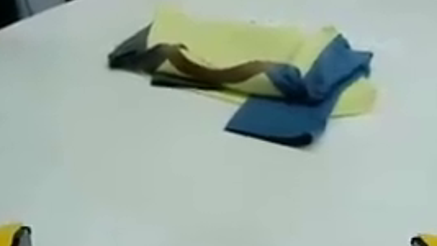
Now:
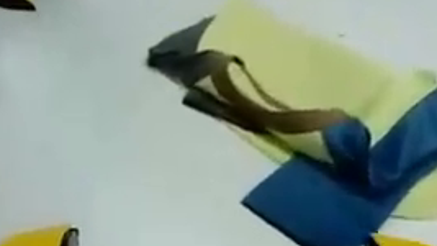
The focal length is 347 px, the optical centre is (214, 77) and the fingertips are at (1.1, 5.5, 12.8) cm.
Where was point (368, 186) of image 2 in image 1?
[309, 99]
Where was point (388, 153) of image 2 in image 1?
[316, 78]
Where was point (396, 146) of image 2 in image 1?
[320, 73]
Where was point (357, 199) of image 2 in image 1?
[303, 107]
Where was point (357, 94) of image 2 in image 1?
[282, 49]
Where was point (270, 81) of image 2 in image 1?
[210, 55]
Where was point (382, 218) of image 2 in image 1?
[325, 116]
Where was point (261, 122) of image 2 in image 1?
[216, 80]
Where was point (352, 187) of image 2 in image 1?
[299, 103]
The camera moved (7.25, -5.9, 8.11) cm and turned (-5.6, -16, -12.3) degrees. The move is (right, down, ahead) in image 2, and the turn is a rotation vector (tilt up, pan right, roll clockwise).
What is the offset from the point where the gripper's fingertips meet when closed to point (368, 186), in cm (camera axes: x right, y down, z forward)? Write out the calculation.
In image 1: (309, 99)
Lens distortion: too large to triangulate
Depth by eye ≈ 22.8 cm
Right of the camera ≈ 11.3 cm
Down from the camera ≈ 7.9 cm
From the fingertips = (right, down, depth) - fingertips = (11.3, 7.9, 22.8) - (1.1, 5.5, 12.8) = (10.2, 2.4, 10.0) cm
Between the fingers? no
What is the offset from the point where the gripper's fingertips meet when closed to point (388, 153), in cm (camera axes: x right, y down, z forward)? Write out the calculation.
In image 1: (316, 78)
Lens distortion: too large to triangulate
Depth by eye ≈ 24.3 cm
Right of the camera ≈ 13.7 cm
Down from the camera ≈ 5.9 cm
From the fingertips = (right, down, depth) - fingertips = (13.7, 5.9, 24.3) - (1.1, 5.5, 12.8) = (12.6, 0.4, 11.5) cm
Between the fingers? no
